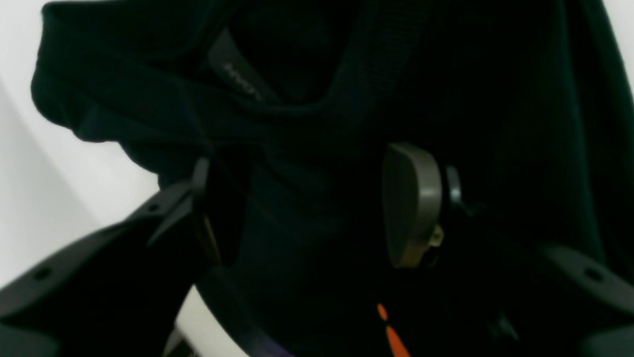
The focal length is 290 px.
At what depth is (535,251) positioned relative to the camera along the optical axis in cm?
5.7

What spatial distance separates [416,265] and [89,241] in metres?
0.083

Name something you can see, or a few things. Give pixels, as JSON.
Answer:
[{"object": "t-shirt", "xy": [322, 93]}]

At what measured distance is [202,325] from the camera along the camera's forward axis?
0.275m

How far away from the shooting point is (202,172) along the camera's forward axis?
0.272ft

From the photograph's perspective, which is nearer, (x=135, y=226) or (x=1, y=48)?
(x=135, y=226)

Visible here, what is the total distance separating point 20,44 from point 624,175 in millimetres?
358

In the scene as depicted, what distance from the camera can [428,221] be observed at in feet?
0.256

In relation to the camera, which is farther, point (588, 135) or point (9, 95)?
point (9, 95)

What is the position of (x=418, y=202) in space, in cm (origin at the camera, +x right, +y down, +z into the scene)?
(2.7, 0.6, 7.7)

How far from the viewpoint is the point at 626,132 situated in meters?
0.078

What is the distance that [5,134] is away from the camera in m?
0.279

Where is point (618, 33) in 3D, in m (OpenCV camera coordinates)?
(0.086, -0.041, 0.078)

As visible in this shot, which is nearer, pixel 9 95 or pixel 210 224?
pixel 210 224

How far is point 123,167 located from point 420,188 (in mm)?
230

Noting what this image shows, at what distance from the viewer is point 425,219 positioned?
0.078 m

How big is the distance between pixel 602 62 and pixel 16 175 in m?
0.443

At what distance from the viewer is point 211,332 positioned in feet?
0.894
